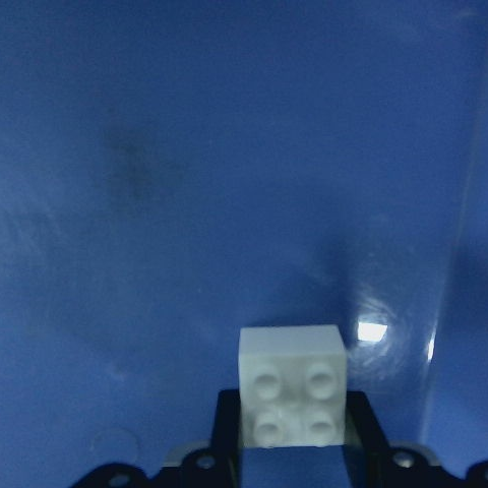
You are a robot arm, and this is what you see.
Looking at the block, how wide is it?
Approx. 3.2 centimetres.
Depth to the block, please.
Approx. 13.9 centimetres.
